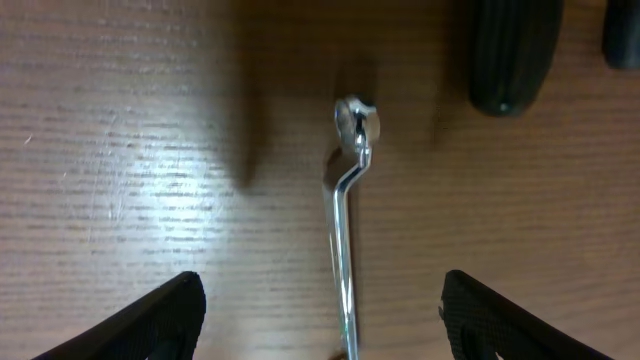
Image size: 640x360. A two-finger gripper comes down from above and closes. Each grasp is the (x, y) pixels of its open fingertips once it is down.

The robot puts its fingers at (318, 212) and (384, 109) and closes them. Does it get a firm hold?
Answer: No

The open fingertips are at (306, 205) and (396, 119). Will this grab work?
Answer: No

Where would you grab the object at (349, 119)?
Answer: [[284, 158], [414, 163]]

